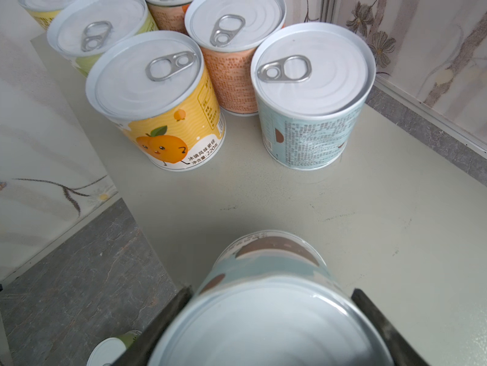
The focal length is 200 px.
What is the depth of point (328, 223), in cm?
15.1
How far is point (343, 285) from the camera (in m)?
0.134
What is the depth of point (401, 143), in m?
0.171
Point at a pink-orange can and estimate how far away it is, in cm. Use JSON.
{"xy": [229, 27], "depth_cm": 14.9}
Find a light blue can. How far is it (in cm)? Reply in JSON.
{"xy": [314, 65], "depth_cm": 12.9}
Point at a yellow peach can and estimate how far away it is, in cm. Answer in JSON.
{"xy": [149, 88], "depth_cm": 13.1}
